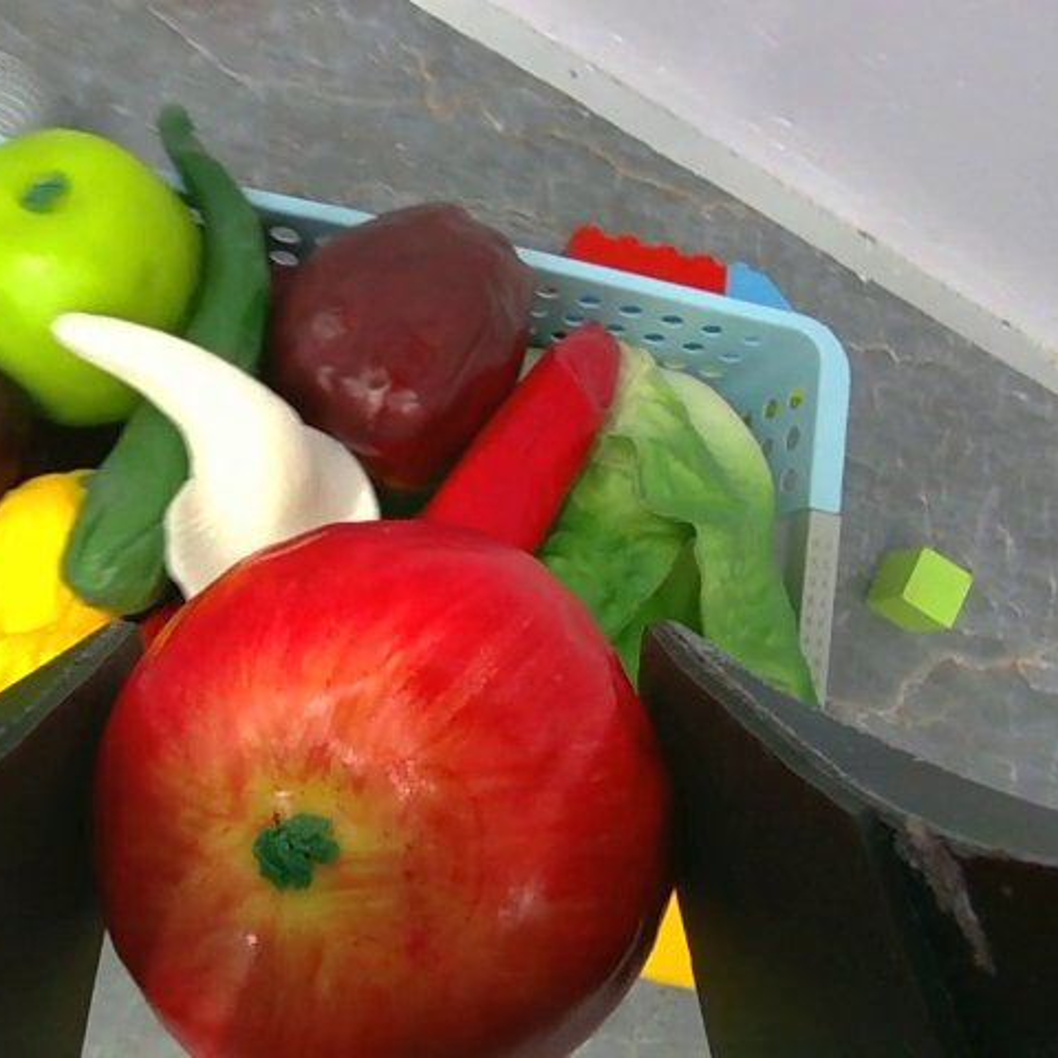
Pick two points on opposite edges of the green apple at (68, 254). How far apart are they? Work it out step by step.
Physical size ≈ 6.8 cm
Edge pixels: (4, 371), (126, 151)
Apparent size = √((126 − 4)² + (371 − 151)²) = 252 px
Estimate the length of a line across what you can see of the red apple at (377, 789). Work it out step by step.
Physical size ≈ 6.6 cm
Edge pixels: (95, 789), (666, 789)
Apparent size = 666 − 95 = 571 px
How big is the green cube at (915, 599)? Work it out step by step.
Physical size ≈ 3.2 cm
Edge pixels: (903, 626), (936, 553)
Apparent size = √((936 − 903)² + (626 − 553)²) = 80 px
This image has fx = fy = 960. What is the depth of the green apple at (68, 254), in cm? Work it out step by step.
Distance from the camera = focal length × physical size ÷ apparent size = 960 × 6.8 ÷ 252 = 25.9 cm
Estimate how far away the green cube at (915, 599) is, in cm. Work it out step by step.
Distance from the camera = focal length × physical size ÷ apparent size = 960 × 3.2 ÷ 80 = 38.4 cm
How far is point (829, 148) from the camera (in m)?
0.41
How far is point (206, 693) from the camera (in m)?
0.10
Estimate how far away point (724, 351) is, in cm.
34.0
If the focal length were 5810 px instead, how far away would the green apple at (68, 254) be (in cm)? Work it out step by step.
Distance from the camera = focal length × physical size ÷ apparent size = 5810 × 6.8 ÷ 252 = 156.8 cm
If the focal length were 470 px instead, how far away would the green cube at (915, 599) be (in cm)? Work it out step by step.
Distance from the camera = focal length × physical size ÷ apparent size = 470 × 3.2 ÷ 80 = 18.8 cm
